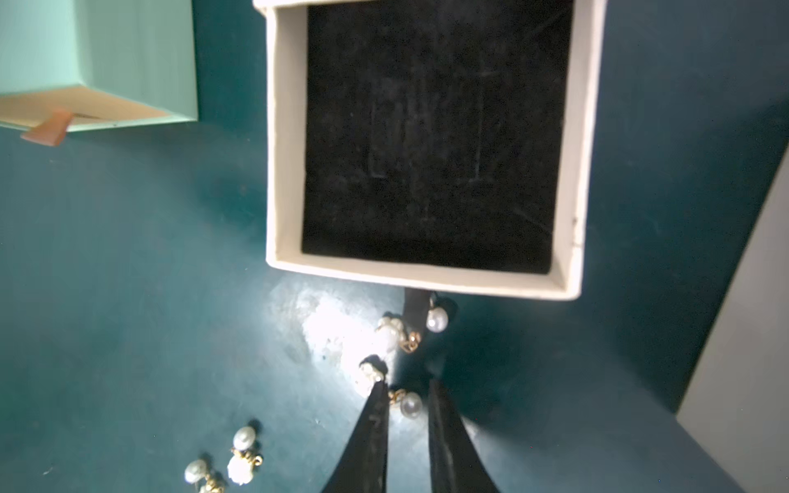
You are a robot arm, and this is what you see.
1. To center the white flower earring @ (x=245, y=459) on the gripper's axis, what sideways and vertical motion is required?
left: 6.8 cm, down: 4.7 cm
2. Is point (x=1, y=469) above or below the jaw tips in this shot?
below
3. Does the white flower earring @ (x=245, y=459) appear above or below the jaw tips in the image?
below
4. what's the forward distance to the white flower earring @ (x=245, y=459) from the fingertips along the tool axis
0.7 cm
